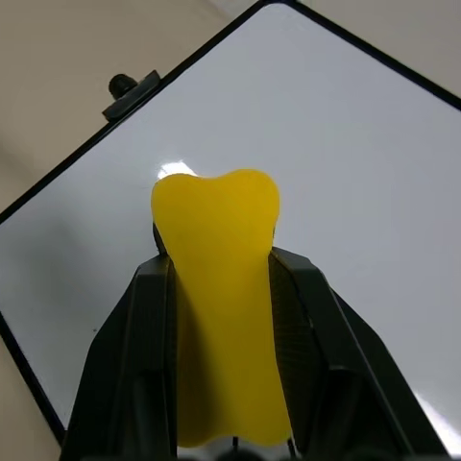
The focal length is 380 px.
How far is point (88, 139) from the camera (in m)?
0.183
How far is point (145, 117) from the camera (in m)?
0.179
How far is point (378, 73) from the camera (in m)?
0.163
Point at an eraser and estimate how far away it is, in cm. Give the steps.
Pixel: (216, 250)
Edge pixels: (214, 178), (227, 435)
Apparent size = sqrt((227 - 214)**2 + (435 - 178)**2) = 257 px
Actual size ~ 6.4 cm
Depth = focal length * actual size / apparent size = 380 * 6.4 / 257 = 9.5 cm
